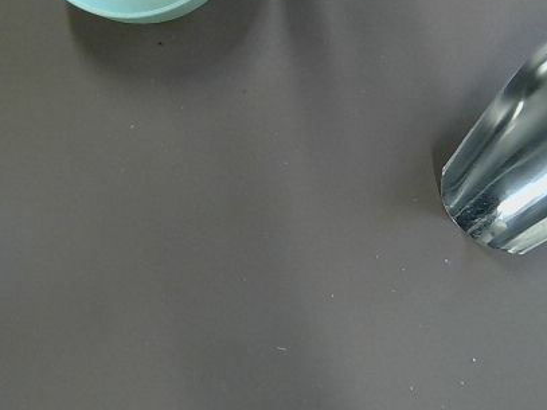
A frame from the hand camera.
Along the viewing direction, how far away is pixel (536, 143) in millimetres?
356
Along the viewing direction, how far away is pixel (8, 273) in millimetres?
425
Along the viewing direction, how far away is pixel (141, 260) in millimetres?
413
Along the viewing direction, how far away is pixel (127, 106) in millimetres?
419
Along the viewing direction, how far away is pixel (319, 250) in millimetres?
397
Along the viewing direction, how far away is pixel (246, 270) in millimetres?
403
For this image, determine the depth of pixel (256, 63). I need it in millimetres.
408
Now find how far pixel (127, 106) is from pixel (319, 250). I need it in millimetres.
159
